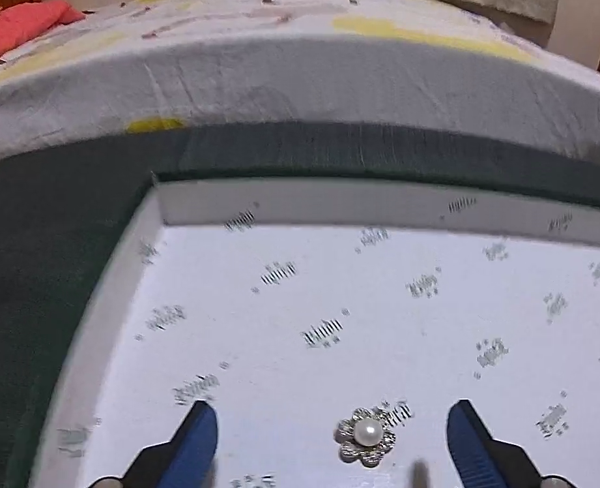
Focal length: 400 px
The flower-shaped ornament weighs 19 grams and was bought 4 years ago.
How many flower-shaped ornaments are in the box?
Just one.
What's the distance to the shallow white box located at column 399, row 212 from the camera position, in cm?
Around 22.3 centimetres.
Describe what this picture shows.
A gripper with two fingers is over a shallow patterned box holding a flower-shaped ornament, with what looks like a bed covered by a pale sheet behind it.
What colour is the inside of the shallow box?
The inside of the box is white with small grey-green printed marks.
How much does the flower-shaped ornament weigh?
The flower-shaped ornament weighs 19 grams.
